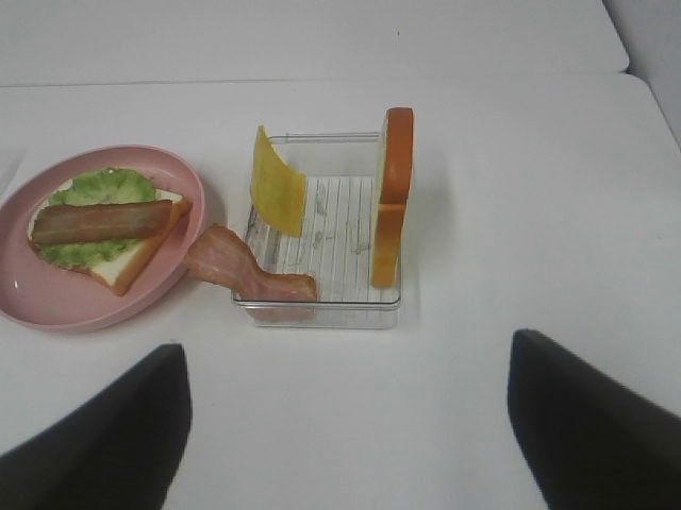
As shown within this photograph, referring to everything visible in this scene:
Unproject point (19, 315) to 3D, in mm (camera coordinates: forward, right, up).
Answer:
(449, -268, -66)

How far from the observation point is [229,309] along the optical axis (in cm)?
45.9

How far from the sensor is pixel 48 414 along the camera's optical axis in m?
0.413

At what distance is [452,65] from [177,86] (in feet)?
1.105

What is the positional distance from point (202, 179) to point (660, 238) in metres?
0.439

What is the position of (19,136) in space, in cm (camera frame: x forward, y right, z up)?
(61.6, -36.9, 11.4)

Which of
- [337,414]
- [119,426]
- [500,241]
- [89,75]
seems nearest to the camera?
[119,426]

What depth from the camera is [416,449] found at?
379 millimetres

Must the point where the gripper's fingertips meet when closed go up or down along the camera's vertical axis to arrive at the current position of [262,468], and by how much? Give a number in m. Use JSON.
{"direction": "down", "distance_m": 0.133}

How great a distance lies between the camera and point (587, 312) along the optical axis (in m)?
0.435

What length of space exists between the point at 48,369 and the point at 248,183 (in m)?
0.243

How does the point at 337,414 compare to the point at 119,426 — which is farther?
the point at 337,414

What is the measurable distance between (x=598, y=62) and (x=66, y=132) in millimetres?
624

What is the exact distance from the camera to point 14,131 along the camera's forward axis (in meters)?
0.624

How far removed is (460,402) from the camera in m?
0.397

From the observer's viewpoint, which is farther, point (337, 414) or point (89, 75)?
point (89, 75)

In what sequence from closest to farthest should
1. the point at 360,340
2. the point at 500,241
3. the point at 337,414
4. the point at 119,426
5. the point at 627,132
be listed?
1. the point at 119,426
2. the point at 337,414
3. the point at 360,340
4. the point at 500,241
5. the point at 627,132

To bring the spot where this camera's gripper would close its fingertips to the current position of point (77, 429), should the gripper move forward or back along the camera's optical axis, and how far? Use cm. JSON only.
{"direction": "back", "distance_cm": 3.8}

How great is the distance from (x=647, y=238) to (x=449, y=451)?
0.264 meters

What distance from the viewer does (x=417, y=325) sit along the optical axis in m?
0.437

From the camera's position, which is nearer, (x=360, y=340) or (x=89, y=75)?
(x=360, y=340)

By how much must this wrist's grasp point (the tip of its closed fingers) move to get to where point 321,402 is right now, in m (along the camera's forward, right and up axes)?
(0.284, -0.015, -0.095)

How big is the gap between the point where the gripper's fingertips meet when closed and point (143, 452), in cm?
4.4

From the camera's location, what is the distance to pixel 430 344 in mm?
427

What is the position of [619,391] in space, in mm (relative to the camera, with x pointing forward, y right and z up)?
(90, 47, -26)

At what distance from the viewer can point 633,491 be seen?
0.075 metres

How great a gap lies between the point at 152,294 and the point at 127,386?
369 millimetres
